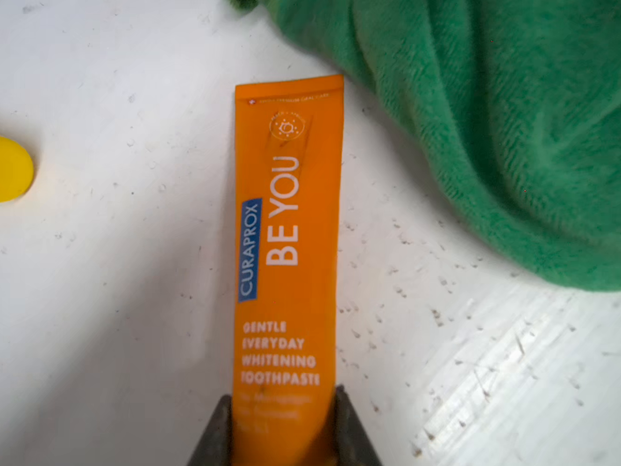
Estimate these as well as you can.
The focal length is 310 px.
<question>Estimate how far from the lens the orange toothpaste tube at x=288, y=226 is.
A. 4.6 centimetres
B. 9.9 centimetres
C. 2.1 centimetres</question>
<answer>B.</answer>
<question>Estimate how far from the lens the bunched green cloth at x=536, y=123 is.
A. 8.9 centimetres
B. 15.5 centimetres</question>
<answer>A.</answer>
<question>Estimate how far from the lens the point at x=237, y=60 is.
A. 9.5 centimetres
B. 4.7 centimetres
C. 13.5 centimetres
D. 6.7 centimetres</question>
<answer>C.</answer>
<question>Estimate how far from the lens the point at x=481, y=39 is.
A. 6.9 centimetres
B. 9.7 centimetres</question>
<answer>B.</answer>
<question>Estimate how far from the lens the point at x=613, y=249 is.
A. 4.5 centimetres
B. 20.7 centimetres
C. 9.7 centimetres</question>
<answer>C.</answer>
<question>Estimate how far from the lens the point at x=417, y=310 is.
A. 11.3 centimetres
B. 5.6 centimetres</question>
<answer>A.</answer>
